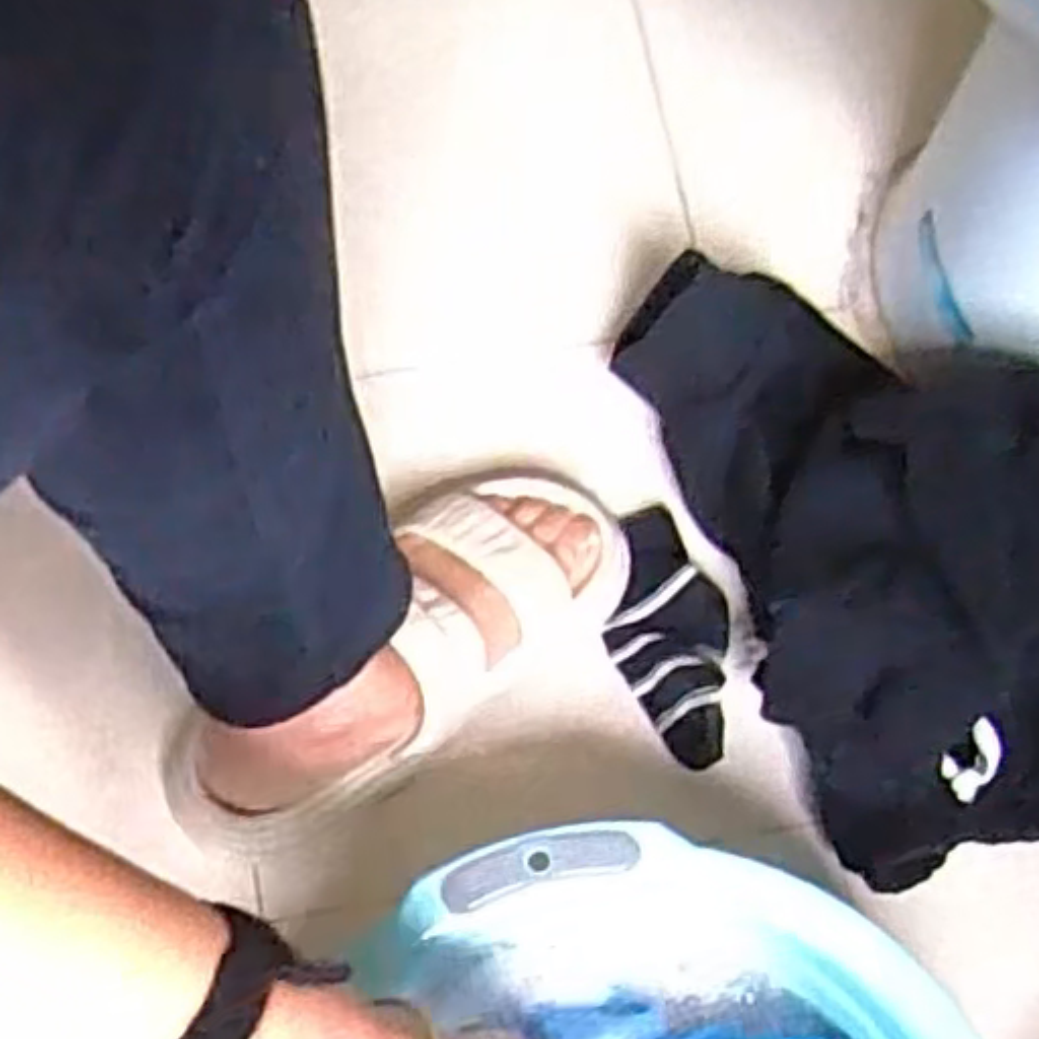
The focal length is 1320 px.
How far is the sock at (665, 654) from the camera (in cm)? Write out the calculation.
Endpoints: (652, 506), (698, 771)
True span ≈ 14.1 cm
Span in pixels = √((698 − 652)² + (771 − 506)²) = 269 px
Depth = focal length × true span ÷ span in pixels = 1320 × 14.1 ÷ 269 = 69.2 cm
